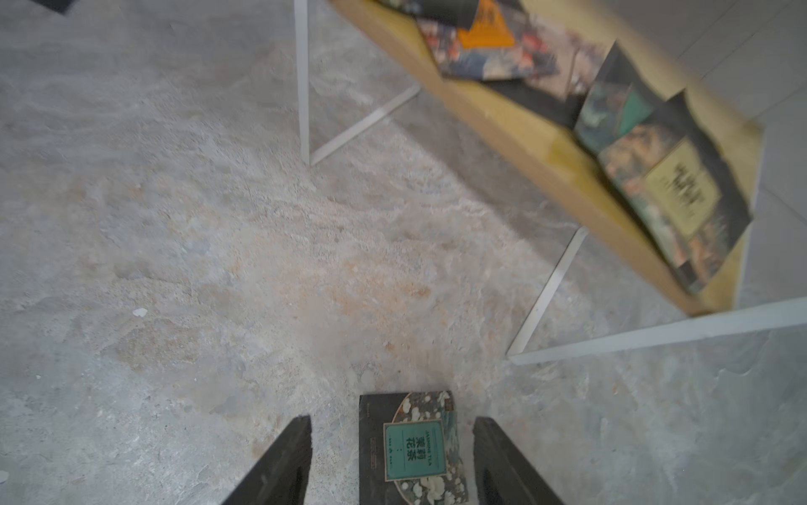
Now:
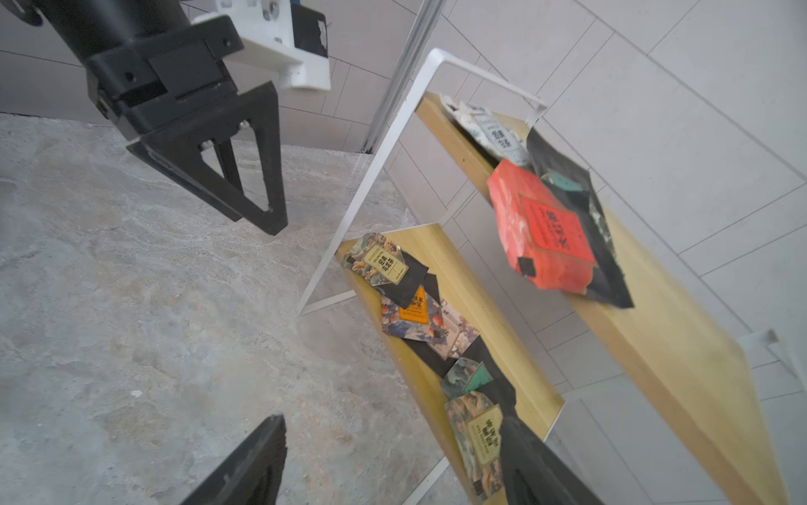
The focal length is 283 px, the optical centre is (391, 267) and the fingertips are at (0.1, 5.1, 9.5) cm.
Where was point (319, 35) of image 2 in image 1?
out of view
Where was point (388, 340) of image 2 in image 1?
[456, 93]
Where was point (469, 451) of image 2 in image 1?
[659, 221]
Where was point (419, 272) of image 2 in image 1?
out of view
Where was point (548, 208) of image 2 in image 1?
out of view
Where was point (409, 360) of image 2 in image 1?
[504, 113]
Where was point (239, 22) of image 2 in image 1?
out of view
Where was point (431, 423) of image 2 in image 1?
[575, 202]
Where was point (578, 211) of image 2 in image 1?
out of view
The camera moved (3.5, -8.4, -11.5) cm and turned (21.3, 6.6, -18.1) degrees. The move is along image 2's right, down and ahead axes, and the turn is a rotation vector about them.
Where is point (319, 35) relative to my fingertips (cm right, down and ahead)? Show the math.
In image 1: out of view, so can't triangulate
Estimated depth ≈ 20.6 cm
Right of the camera ≈ -5.2 cm
Down from the camera ≈ -15.8 cm
Offset = (right, down, depth) − fingertips = (-5.2, -15.8, 20.6) − (0.1, 5.1, 9.5) = (-5.3, -20.9, 11.1) cm
Would closing now pinch that exact spot? no
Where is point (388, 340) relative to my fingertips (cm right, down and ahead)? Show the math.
In image 1: (456, 93)
Lens distortion: small, but non-square pixels can throw off triangulation
Estimated depth ≈ 29.2 cm
Right of the camera ≈ -0.3 cm
Down from the camera ≈ 7.0 cm
Offset = (right, down, depth) − fingertips = (-0.3, 7.0, 29.2) − (0.1, 5.1, 9.5) = (-0.4, 1.9, 19.7) cm
Would closing now pinch that exact spot? no
